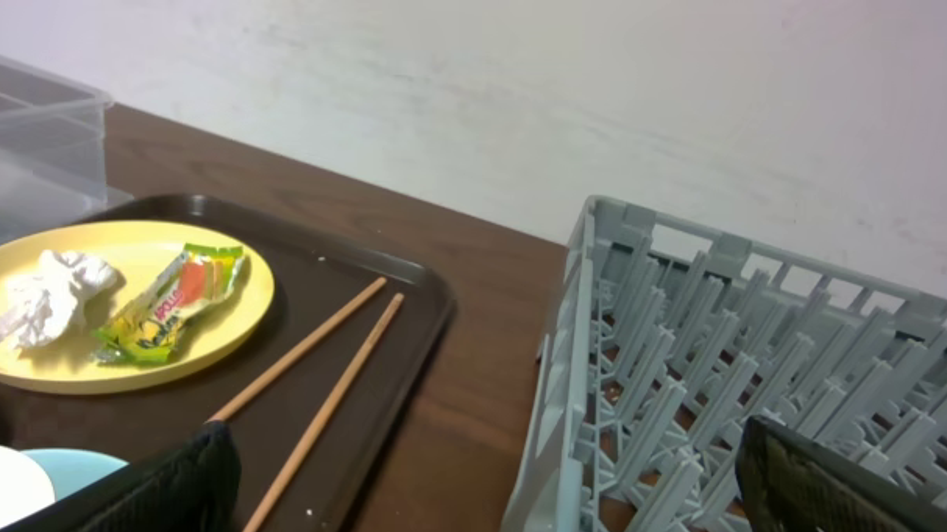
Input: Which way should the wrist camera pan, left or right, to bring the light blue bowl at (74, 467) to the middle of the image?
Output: left
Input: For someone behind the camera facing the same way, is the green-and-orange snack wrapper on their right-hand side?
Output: no
